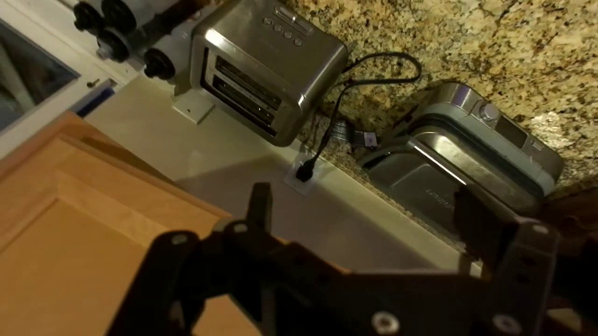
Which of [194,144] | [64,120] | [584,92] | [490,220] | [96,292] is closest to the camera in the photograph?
[490,220]

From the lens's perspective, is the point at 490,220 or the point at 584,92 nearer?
the point at 490,220

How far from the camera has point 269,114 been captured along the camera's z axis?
68.9 cm

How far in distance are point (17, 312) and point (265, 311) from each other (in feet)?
1.057

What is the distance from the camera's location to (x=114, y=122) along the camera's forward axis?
715 mm

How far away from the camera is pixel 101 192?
1.138ft

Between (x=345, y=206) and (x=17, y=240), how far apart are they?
24.86 inches

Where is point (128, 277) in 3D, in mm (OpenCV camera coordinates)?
(-174, 109, 344)

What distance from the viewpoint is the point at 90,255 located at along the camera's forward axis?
33.8 cm

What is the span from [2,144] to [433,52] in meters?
0.855

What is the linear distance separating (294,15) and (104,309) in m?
0.593

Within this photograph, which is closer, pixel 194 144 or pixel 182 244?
pixel 182 244

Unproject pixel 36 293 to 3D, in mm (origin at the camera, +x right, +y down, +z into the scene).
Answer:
(-240, 113, 310)

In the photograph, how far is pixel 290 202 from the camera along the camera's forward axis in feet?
2.570

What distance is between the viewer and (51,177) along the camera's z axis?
341mm

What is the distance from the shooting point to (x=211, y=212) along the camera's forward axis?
1.261 feet

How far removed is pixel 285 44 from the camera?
0.643m

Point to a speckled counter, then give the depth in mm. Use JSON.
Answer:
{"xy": [477, 46], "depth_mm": 593}
